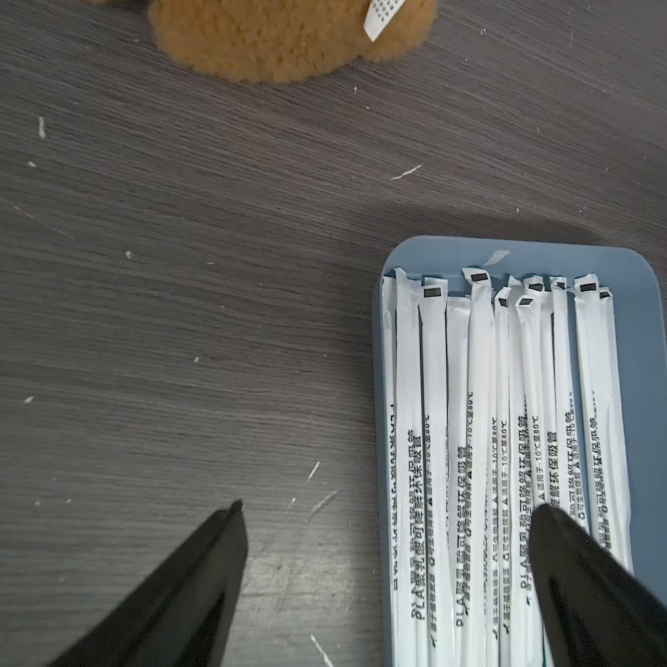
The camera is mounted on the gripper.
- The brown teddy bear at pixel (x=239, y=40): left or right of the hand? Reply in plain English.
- For alignment with the brown teddy bear at pixel (x=239, y=40), the direction of travel is left.
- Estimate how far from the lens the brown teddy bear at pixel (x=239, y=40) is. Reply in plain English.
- As far as I can tell, the brown teddy bear at pixel (x=239, y=40) is 17.9 cm from the camera.
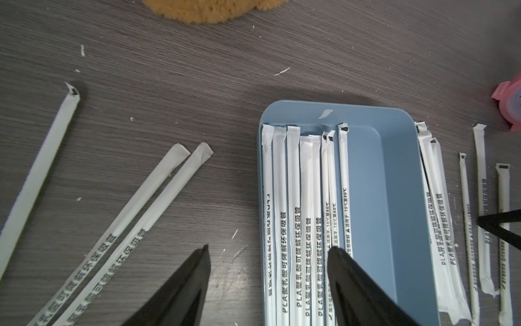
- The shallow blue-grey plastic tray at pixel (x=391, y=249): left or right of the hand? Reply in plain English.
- For alignment with the shallow blue-grey plastic tray at pixel (x=391, y=249), the direction of travel is right.
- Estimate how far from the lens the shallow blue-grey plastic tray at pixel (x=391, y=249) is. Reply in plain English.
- As far as I can tell, the shallow blue-grey plastic tray at pixel (x=391, y=249) is 22.4 cm from the camera.
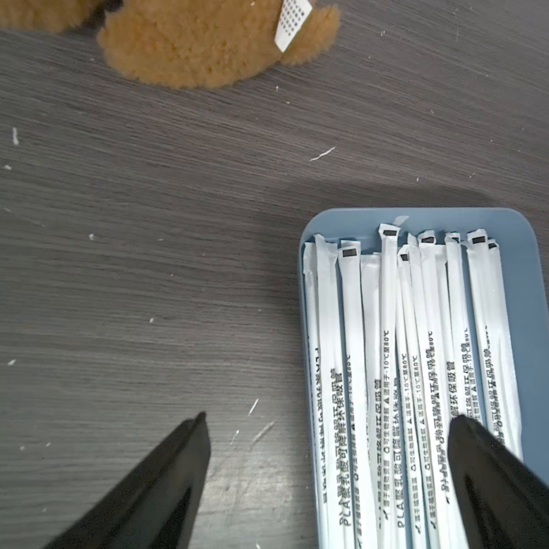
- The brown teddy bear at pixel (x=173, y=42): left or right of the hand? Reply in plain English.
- For alignment with the brown teddy bear at pixel (x=173, y=42), the direction of travel is left.
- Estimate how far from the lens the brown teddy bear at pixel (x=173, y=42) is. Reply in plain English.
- As far as I can tell, the brown teddy bear at pixel (x=173, y=42) is 17.4 cm from the camera.
